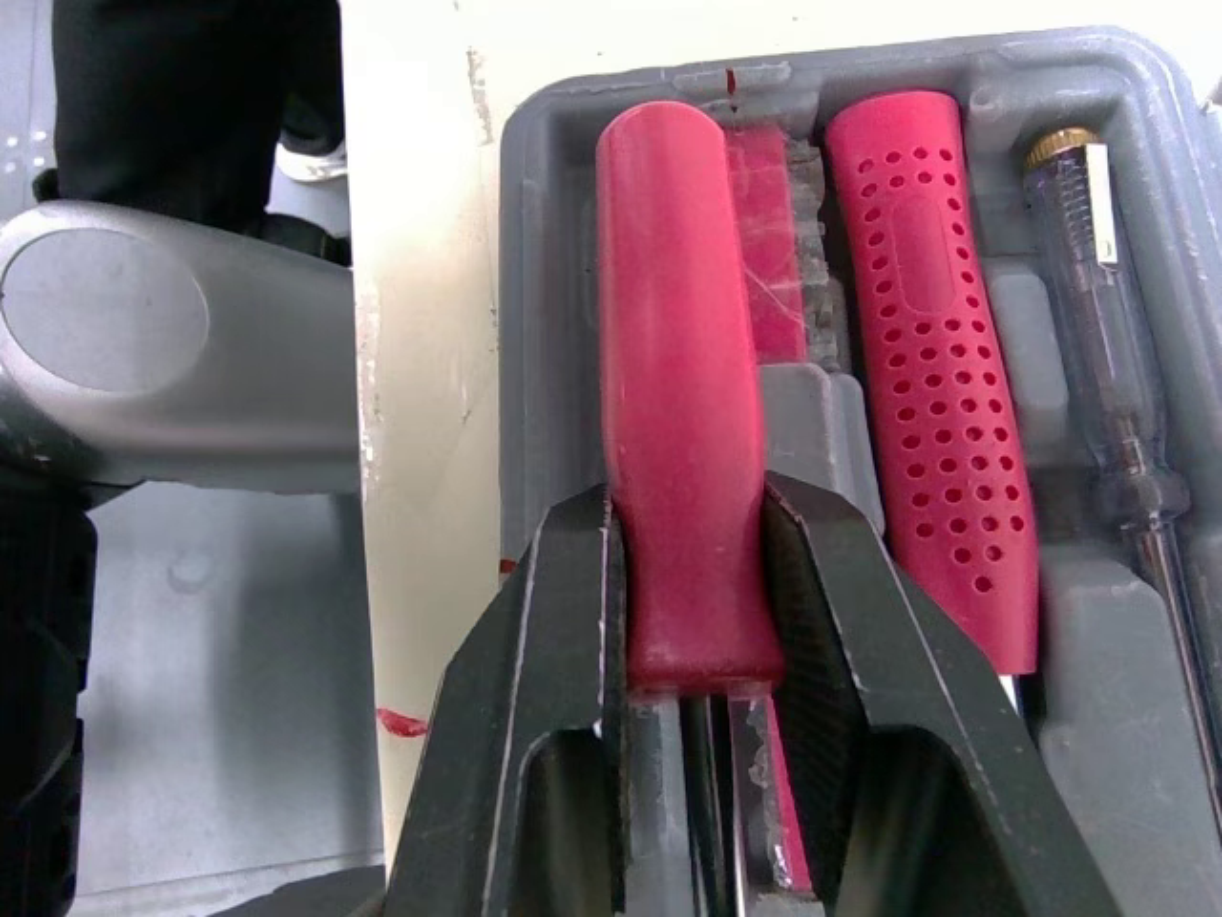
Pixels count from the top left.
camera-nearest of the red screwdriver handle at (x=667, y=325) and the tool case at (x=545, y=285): the red screwdriver handle
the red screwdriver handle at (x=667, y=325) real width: 20 mm
